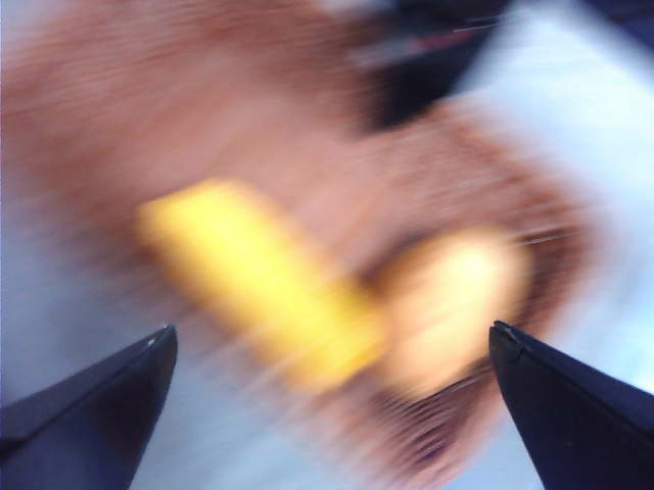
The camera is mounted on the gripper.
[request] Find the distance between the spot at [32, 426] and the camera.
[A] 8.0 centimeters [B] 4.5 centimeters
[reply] A
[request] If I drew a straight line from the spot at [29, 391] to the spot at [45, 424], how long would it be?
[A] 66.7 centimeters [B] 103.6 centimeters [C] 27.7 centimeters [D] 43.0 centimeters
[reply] C
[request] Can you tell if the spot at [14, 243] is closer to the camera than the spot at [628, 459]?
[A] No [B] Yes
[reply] A
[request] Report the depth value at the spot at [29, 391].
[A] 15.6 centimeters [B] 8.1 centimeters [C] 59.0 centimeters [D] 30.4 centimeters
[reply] D
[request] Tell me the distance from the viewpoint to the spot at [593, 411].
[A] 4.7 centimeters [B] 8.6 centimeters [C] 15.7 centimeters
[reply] B
